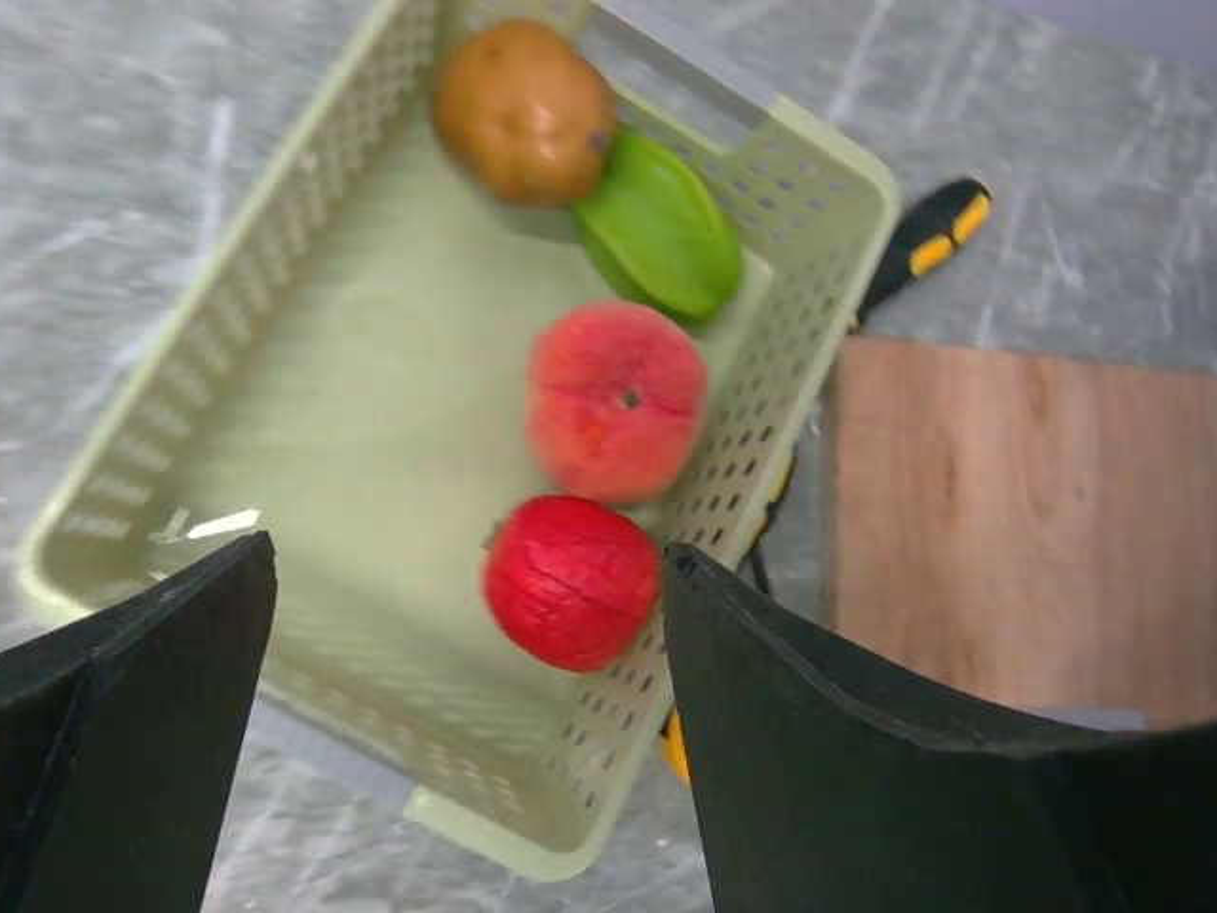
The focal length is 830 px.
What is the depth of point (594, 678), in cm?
34.1
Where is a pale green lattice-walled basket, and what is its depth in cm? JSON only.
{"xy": [314, 419], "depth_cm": 35.2}
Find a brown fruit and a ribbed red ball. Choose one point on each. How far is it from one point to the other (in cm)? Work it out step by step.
Brown fruit: pixel (521, 94), depth ≈ 31.2 cm
Ribbed red ball: pixel (571, 569), depth ≈ 29.8 cm
Difference across the image ≈ 17.9 cm
Depth difference = 31.2 − 29.8 = 1.4 cm
Distance = √(difference across the image² + depth difference²) = √(17.9² + 1.4²) = 18.0 cm
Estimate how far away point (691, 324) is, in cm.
36.0
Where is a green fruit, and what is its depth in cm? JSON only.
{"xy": [660, 242], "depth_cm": 34.1}
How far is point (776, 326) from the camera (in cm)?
36.3
